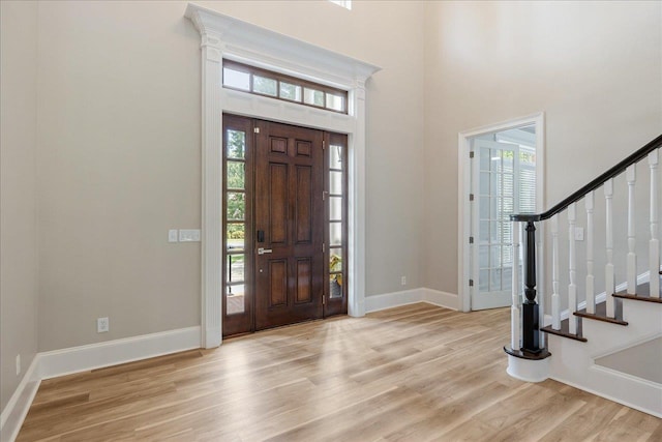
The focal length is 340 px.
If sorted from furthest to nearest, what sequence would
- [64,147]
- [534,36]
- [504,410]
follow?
1. [534,36]
2. [64,147]
3. [504,410]

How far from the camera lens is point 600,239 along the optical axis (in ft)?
11.0

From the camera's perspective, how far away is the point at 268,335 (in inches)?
143

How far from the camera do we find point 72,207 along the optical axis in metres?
2.80

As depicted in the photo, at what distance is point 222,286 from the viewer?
11.6ft

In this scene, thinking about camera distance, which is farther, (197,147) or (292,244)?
(292,244)

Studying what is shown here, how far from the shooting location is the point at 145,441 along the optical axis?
195 centimetres

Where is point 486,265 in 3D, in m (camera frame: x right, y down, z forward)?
(2.24, 0.64, 4.83)

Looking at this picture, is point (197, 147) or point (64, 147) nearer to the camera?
point (64, 147)

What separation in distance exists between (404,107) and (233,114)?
264 centimetres

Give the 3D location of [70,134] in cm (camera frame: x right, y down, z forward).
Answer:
(-216, -72, 280)

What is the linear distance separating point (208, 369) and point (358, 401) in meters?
1.34

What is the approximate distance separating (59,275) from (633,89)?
212 inches

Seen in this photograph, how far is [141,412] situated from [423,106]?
5055mm

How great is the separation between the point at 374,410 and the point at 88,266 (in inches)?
102

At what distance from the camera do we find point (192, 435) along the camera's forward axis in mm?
2004

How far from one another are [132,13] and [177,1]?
1.43 ft

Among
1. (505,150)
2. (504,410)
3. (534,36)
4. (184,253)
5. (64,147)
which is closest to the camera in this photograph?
(504,410)

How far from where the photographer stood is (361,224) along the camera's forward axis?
4.44 m

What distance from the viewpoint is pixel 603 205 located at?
3.30 m

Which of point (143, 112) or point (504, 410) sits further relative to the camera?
point (143, 112)

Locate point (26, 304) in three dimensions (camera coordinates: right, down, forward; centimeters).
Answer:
(-214, 59, 237)

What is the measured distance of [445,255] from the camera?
16.2 feet
